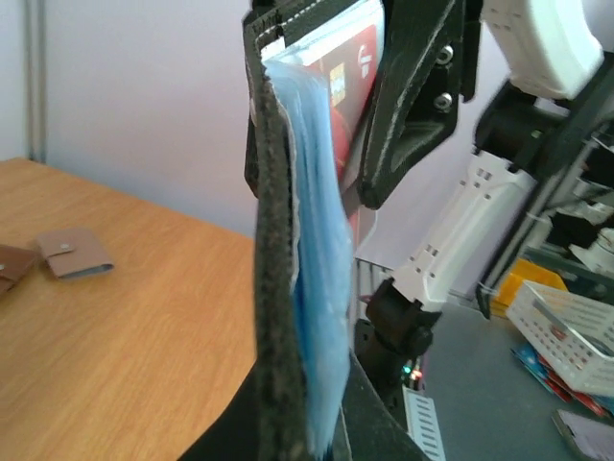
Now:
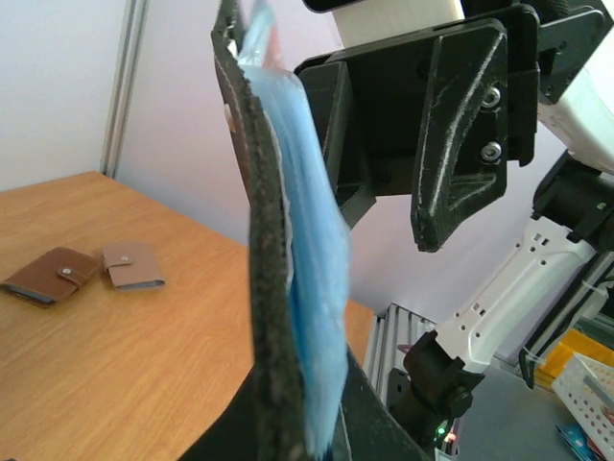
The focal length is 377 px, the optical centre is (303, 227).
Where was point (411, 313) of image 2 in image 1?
[370, 264]
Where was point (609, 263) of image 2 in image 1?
[549, 191]
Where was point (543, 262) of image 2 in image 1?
[487, 196]
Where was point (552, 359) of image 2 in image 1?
[505, 289]
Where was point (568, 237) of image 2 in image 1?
[508, 169]
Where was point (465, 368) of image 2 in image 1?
[423, 308]
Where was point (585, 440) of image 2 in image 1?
[536, 356]
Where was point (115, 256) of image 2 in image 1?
[54, 245]
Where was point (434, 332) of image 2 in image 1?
[391, 279]
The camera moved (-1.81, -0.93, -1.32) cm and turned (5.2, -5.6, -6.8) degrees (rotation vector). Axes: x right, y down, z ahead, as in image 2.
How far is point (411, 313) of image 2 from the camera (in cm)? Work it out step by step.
Same point in image 1: (370, 264)
Lens distortion: small
With the camera's turn undone = (370, 264) rotated by (-5.2, 5.6, 6.8) degrees = (403, 310)
Shift in x = 403 - 411 = -8 px, too small to triangulate
Depth by eye ≈ 80.8 cm
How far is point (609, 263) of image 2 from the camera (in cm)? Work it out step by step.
Same point in image 1: (549, 191)
Lens distortion: small
With the camera's turn undone = (549, 191) rotated by (-5.2, 5.6, 6.8) degrees = (606, 258)
Shift in y = 258 - 263 = -5 px, too small to triangulate
Depth by eye ≈ 66.0 cm
